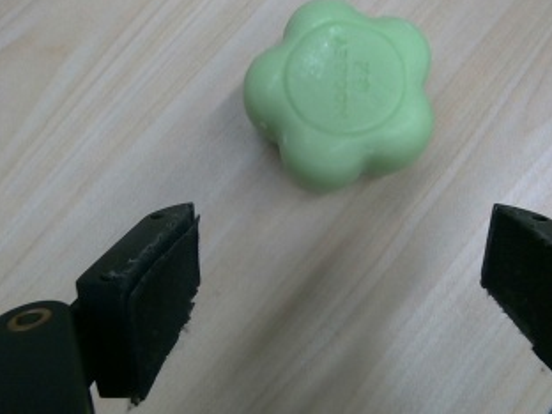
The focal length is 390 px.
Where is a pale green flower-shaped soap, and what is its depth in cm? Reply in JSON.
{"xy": [337, 105], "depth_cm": 11.9}
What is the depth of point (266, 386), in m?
0.142
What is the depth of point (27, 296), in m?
0.146
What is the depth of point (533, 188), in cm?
15.1
